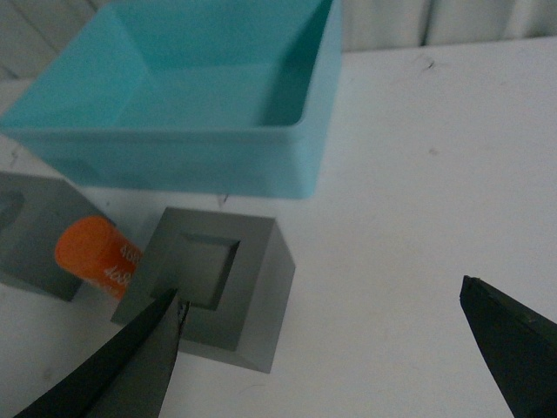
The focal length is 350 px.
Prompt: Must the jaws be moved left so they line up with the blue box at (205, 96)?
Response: yep

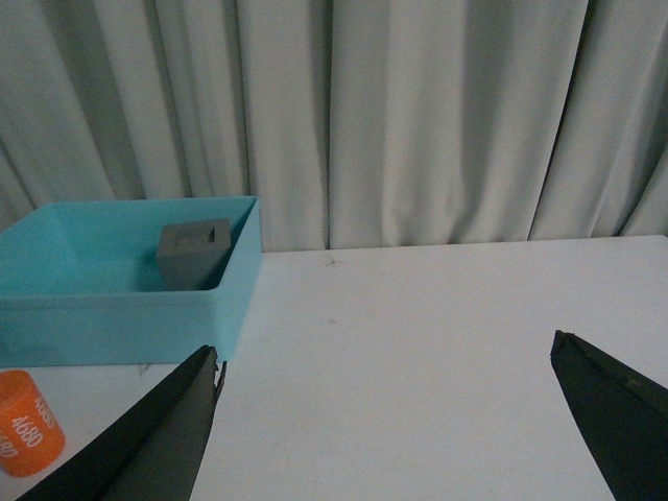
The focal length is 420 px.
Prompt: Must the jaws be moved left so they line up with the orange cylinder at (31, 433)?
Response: yep

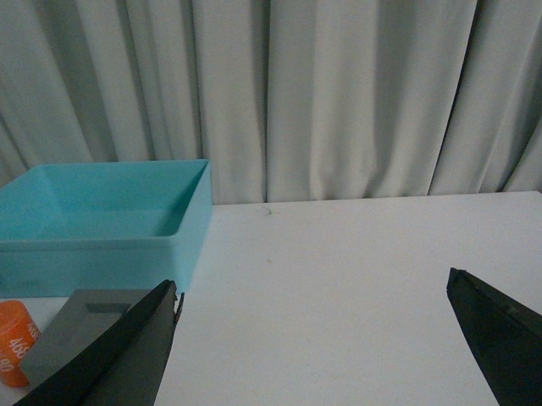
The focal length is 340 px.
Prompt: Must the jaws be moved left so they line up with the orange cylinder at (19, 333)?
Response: yep

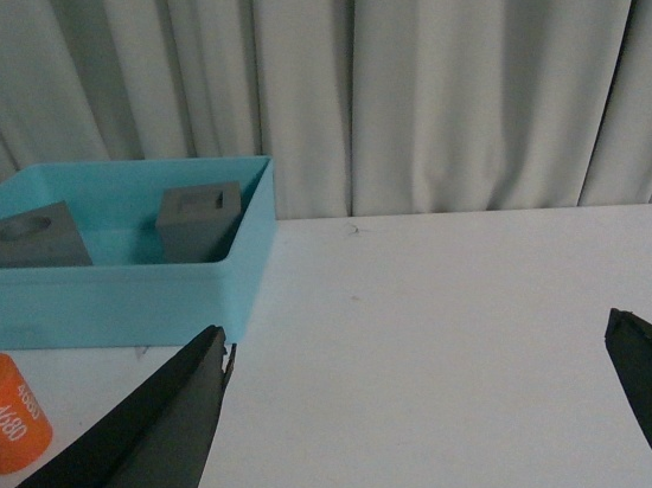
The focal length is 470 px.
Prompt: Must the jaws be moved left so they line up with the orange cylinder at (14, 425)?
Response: yep

